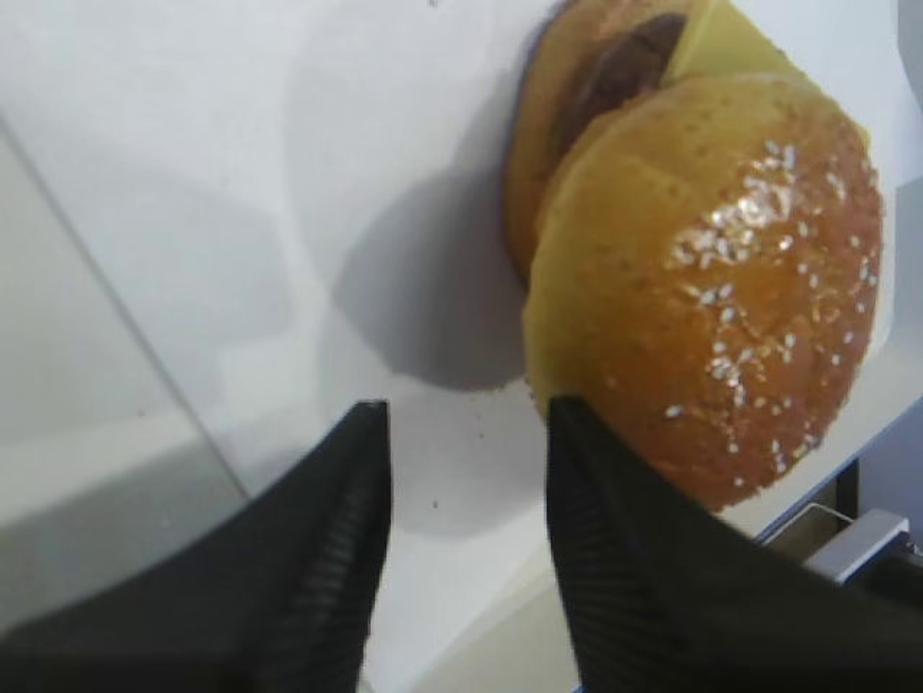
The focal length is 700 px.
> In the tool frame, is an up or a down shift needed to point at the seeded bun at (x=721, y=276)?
up
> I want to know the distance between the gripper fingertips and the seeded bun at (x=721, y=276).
5.4 cm
